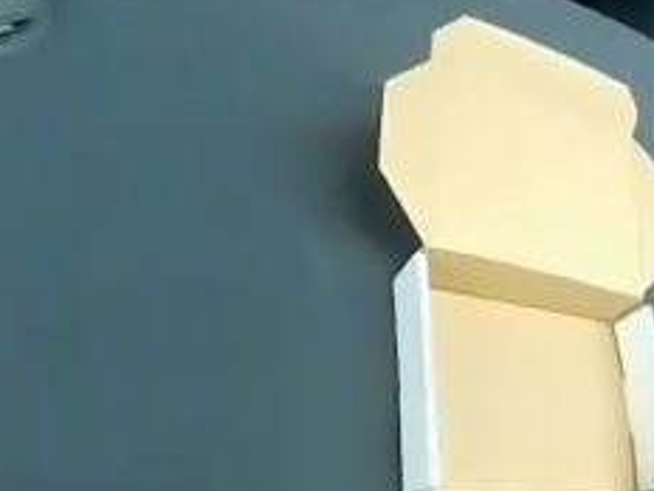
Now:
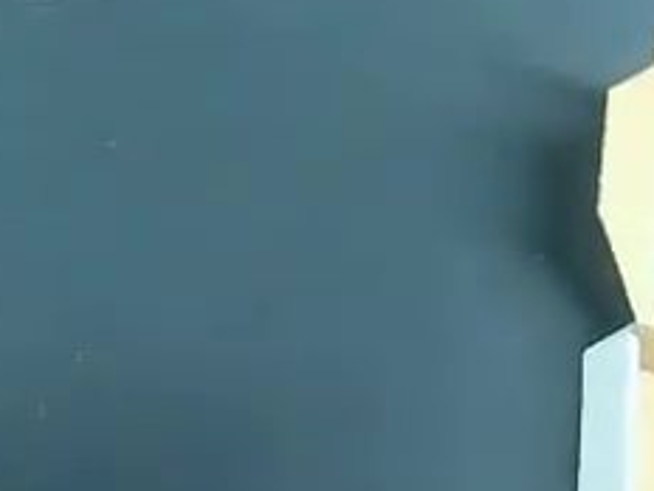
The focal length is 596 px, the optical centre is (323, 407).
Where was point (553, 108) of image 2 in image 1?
[358, 105]
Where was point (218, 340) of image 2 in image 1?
[110, 288]
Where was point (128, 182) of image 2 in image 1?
[43, 187]
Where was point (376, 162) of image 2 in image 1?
[222, 161]
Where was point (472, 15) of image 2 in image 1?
[301, 48]
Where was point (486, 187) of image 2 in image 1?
[308, 171]
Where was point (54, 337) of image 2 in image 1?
out of view
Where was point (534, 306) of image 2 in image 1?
[349, 251]
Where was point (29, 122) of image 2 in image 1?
out of view
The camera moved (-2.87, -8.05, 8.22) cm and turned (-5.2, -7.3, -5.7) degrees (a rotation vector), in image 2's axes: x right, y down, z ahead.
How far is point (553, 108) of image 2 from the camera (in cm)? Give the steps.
Same point in image 1: (358, 105)
Lens distortion: too large to triangulate
Depth by eye: about 30.2 cm
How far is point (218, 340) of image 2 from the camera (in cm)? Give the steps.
Same point in image 1: (110, 288)
Lens distortion: too large to triangulate
Depth by eye: about 24.8 cm
